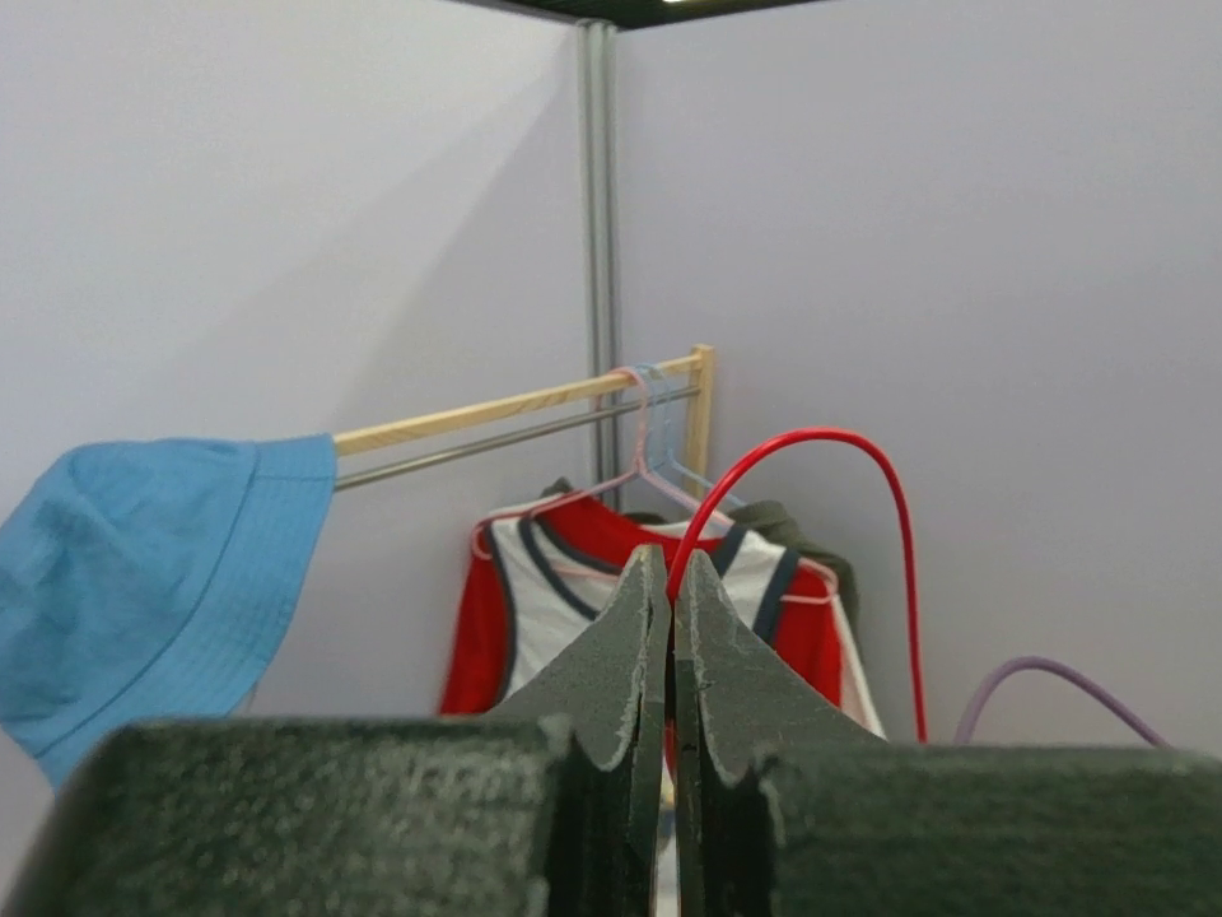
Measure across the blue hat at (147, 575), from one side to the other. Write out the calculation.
True size: about 16.0 cm
Edges: (33, 485), (265, 669)
Apparent size = sqrt((265 - 33)^2 + (669 - 485)^2) = 296 px
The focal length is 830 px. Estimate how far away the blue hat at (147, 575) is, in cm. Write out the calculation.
Depth = focal length * true size / apparent size = 830 * 16.0 / 296 = 44.9 cm
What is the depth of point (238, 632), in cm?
48.7
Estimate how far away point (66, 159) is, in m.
0.560
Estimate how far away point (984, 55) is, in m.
0.698
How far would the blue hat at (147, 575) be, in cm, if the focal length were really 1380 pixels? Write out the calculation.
Depth = focal length * true size / apparent size = 1380 * 16.0 / 296 = 74.6 cm
